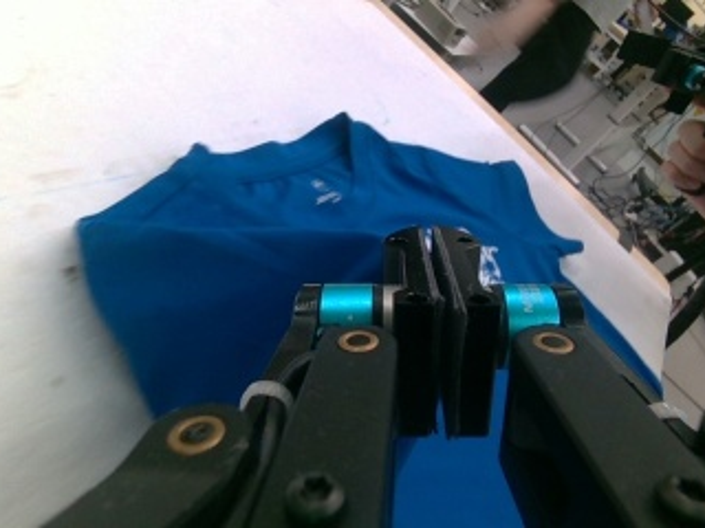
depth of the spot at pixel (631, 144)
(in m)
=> The camera is 2.984 m from the spot at pixel (631, 144).
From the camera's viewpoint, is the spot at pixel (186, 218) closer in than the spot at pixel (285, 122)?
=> Yes.
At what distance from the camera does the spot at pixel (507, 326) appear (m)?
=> 0.086 m.
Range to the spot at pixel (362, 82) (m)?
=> Approximately 0.427 m.
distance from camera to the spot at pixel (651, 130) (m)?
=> The depth is 2.906 m.
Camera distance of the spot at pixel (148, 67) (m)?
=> Close to 0.285 m.
